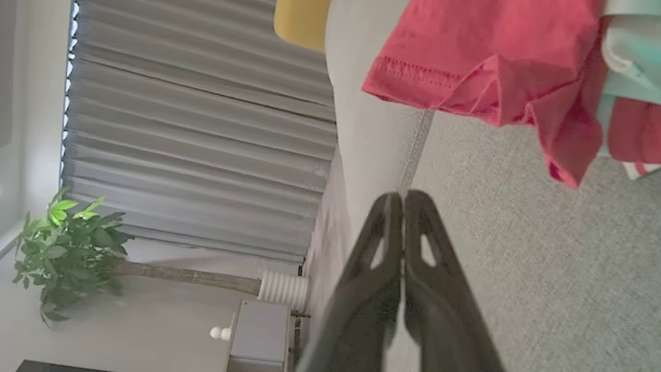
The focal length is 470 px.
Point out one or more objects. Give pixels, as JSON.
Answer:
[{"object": "point", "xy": [400, 201]}]

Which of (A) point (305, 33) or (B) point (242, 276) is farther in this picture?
(B) point (242, 276)

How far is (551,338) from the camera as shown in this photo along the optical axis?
174mm

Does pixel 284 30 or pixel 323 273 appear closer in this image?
pixel 284 30

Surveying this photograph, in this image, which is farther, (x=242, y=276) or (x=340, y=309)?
(x=242, y=276)

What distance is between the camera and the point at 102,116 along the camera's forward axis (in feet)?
12.359

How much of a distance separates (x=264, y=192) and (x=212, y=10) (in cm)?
145.1

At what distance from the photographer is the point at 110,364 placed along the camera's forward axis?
299.5 cm

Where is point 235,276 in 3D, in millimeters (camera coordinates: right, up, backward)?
(-674, -653, -3577)

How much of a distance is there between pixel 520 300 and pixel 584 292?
0.040 metres

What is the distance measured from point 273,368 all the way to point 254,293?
848 millimetres

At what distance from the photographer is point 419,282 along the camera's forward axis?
3.02 inches

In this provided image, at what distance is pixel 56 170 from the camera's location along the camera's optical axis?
389.1cm

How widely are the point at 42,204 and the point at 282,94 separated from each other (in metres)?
2.058

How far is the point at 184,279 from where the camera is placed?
3.554 m

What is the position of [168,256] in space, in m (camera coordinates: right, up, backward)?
(-1.292, -0.566, -4.064)

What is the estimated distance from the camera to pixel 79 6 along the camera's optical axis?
3455 millimetres

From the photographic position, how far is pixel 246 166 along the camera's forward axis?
3941 millimetres
